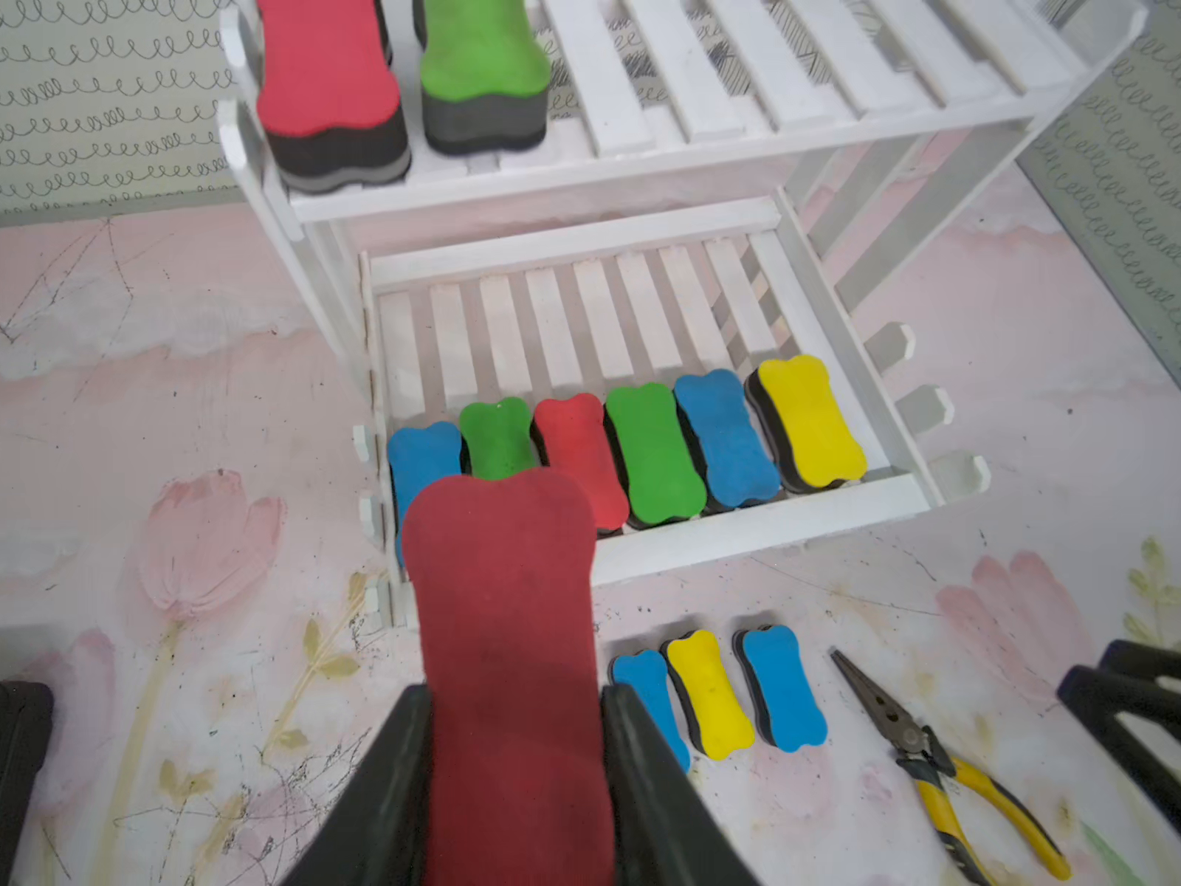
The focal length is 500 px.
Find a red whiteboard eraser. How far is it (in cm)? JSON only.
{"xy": [500, 606], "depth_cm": 9.4}
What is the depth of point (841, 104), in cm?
17.3
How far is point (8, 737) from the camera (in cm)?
30.6
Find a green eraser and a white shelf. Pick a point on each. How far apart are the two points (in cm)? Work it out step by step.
Green eraser: at (480, 62), depth ~ 13.9 cm
White shelf: at (772, 77), depth ~ 17.1 cm
Gap across the image ~ 10.0 cm
Depth gap = 17.1 - 13.9 = 3.2 cm
Straight-line distance = sqrt(gap across the image**2 + depth gap**2) = sqrt(10.0**2 + 3.2**2) = 10.5 cm
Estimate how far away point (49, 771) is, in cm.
33.0
